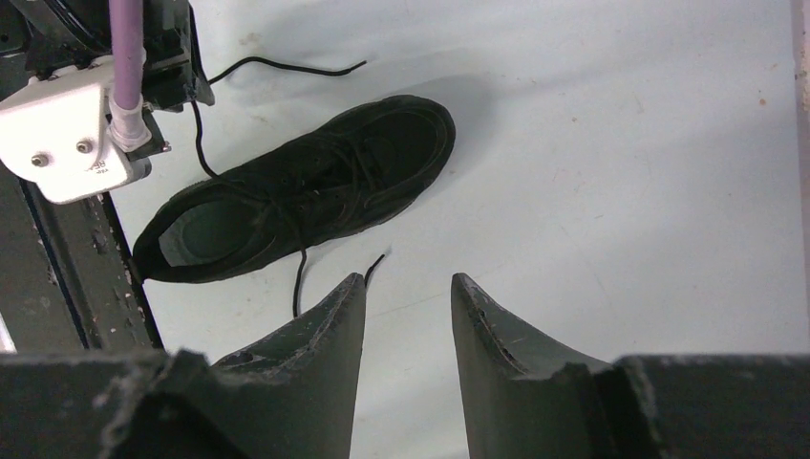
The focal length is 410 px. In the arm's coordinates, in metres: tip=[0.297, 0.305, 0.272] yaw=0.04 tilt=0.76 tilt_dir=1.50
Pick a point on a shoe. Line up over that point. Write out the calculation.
Shoe: pixel (332, 184)
Where the gripper would land: (383, 218)
Gap right in the image ≈ -0.041 m
Gap up in the image ≈ 0.032 m
Image right, in the arm's axes = (cos(yaw), sin(yaw)) = (cos(0.04), sin(0.04)) = (0.999, 0.040)
Image up, in the arm's axes = (-sin(yaw), cos(yaw)) = (-0.040, 0.999)
Move = gap right × image right + gap up × image up = -0.041 × (0.999, 0.040) + 0.032 × (-0.040, 0.999) = (-0.042, 0.030) m
Goal = tip + move = (0.297, 0.305) + (-0.042, 0.030) = (0.255, 0.335) m
Length of the move = √((-0.042)² + 0.030²) = 0.052 m
Lined up to begin with (within 0.02 m)? 0.052 ≥ 0.02, so no
